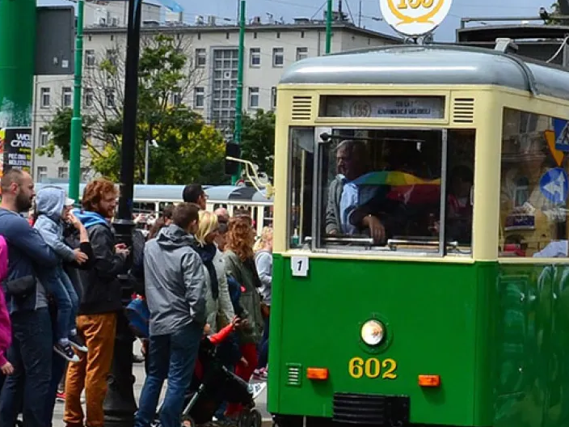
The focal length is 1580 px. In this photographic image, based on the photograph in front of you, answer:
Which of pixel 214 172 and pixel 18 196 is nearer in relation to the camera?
pixel 18 196

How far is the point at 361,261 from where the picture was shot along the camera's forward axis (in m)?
9.66

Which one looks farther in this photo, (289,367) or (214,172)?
(214,172)

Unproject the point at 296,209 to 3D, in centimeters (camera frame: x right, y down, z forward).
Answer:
(7, -3, 997)

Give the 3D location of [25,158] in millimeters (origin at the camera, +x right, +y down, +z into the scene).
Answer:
(-2013, -424, 12268)

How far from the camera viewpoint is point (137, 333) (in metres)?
12.6

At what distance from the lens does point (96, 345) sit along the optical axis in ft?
39.3

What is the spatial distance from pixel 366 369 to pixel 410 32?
5444 mm

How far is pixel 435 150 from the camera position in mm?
9669

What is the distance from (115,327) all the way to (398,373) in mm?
3453

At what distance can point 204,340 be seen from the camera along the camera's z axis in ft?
41.7

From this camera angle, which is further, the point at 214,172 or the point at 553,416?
the point at 214,172

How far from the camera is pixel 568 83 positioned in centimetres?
1061

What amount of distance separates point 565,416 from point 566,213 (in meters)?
1.35

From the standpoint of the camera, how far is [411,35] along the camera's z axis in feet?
45.3

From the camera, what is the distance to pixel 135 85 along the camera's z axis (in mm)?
12554

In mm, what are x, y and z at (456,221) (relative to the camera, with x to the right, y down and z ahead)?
(1045, 47, 9601)

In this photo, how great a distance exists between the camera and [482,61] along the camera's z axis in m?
9.75

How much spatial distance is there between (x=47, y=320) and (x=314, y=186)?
7.00 feet

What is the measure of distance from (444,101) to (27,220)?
3.01m

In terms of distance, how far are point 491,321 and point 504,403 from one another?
1.79ft
